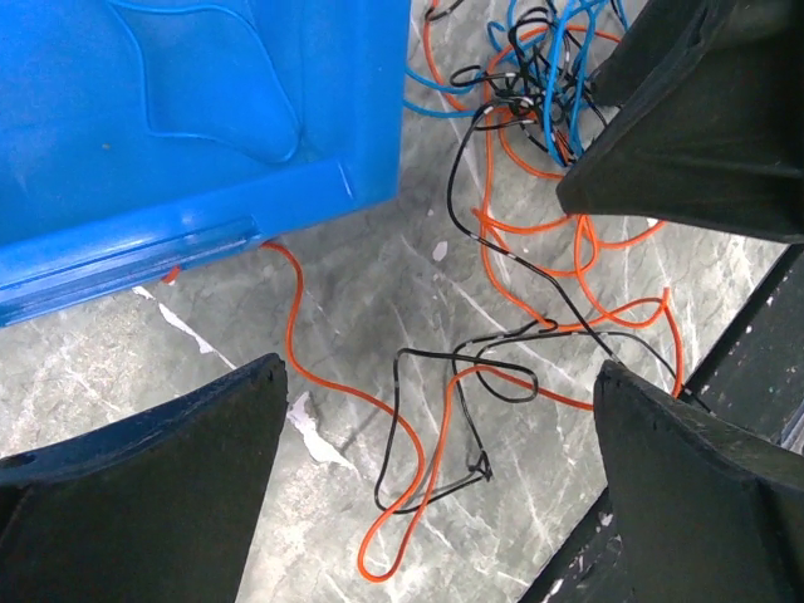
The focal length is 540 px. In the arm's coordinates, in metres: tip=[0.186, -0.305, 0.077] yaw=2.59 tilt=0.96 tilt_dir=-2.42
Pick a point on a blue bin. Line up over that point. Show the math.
Blue bin: at (162, 128)
Spot straight below the gripper: (382, 351)
Error right in the image ≈ -0.076 m
Error up in the image ≈ 0.074 m
Image right, in the arm's axes = (cos(yaw), sin(yaw)) = (cos(2.59), sin(2.59)) = (-0.852, 0.524)
Image up, in the arm's axes = (-sin(yaw), cos(yaw)) = (-0.524, -0.852)
Move = error right · image right + error up · image up = -0.076 · (-0.852, 0.524) + 0.074 · (-0.524, -0.852) = (0.026, -0.103) m
Goal = tip + move = (0.186, -0.305) + (0.026, -0.103) = (0.212, -0.408) m
Length of the move = √(0.026² + (-0.103)²) = 0.106 m
Lined up to begin with (within 0.02 m)? 0.106 ≥ 0.02, so no
